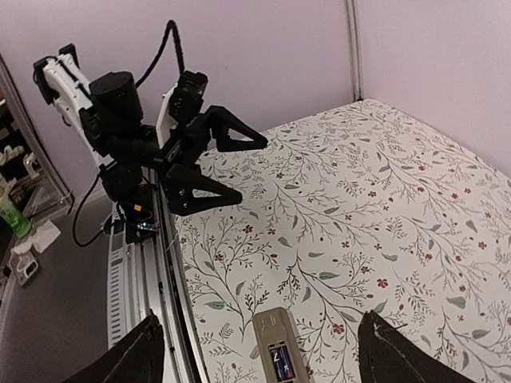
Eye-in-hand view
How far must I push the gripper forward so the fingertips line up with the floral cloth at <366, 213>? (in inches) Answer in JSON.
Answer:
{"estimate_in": 13.4}
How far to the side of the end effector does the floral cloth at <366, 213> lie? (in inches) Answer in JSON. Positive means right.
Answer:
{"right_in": 7.8}
